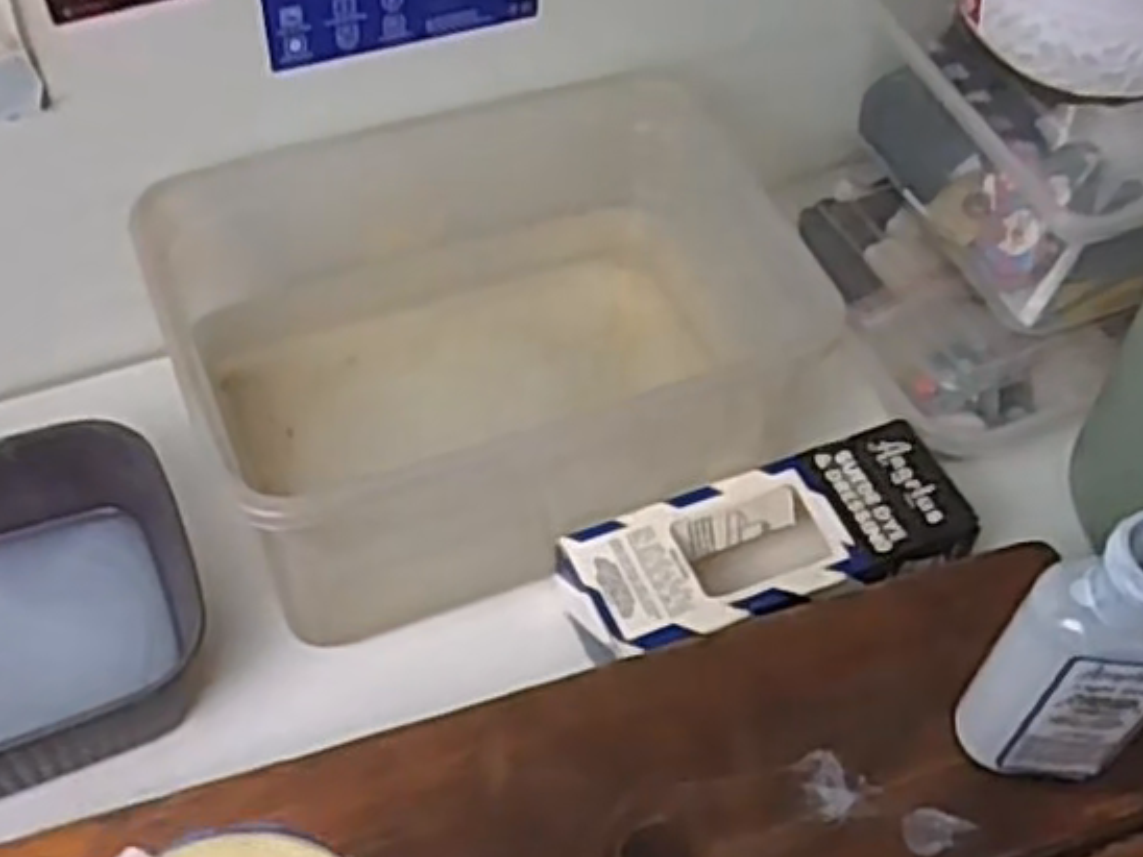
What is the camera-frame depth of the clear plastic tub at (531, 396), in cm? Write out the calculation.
Edges: (206, 428), (798, 234)
Real size across the line of sight ≈ 23.1 cm
Size in pixels = √((798 - 206)² + (428 - 234)²) = 623 px
Focal length ≈ 1350 px
Distance = focal length · real size / size in pixels = 1350 · 23.1 / 623 = 50.1 cm
